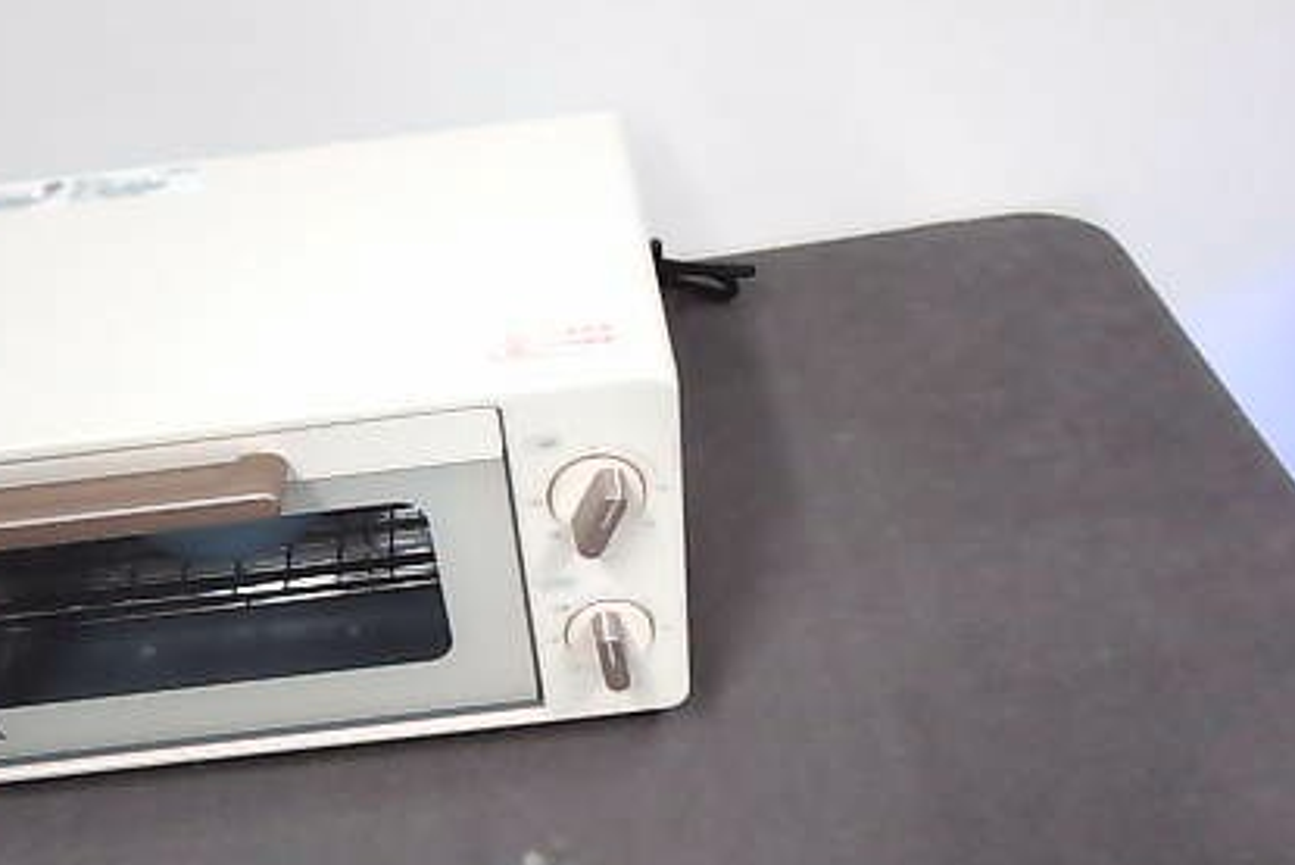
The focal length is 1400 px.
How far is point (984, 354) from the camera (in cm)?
82.9
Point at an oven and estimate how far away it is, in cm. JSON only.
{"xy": [191, 423], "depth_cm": 49.9}
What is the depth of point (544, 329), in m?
0.520
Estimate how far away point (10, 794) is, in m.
0.652
